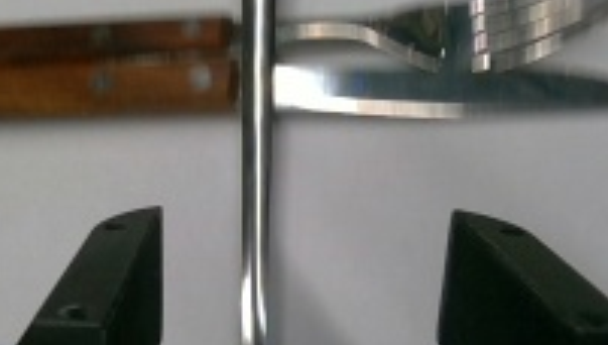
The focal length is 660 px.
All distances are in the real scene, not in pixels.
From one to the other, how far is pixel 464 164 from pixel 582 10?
0.05 meters

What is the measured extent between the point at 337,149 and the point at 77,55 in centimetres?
7.6

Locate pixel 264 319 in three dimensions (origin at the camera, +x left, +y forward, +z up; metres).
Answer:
(0.009, 0.145, -0.033)

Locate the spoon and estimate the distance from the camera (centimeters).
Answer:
(249, 301), 14.7 centimeters

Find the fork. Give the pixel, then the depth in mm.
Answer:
[443, 19], 180 mm

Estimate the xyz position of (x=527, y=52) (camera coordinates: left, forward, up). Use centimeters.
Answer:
(-5.6, 17.4, 3.0)

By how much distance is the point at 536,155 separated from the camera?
16.1cm

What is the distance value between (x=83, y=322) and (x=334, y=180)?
0.10 metres

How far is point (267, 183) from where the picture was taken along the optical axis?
162mm

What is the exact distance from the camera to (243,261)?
153 mm

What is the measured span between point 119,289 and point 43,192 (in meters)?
0.10

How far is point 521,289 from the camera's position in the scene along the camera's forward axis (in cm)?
8.1

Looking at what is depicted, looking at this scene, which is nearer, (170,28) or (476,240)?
(476,240)

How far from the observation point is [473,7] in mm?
181

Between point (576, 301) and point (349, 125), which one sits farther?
point (349, 125)

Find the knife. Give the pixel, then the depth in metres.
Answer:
(443,98), 0.169 metres

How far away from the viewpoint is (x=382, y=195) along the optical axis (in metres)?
0.16

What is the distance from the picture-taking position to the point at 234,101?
0.557ft

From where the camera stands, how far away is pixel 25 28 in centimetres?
18.4

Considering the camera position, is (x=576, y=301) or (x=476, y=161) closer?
(x=576, y=301)
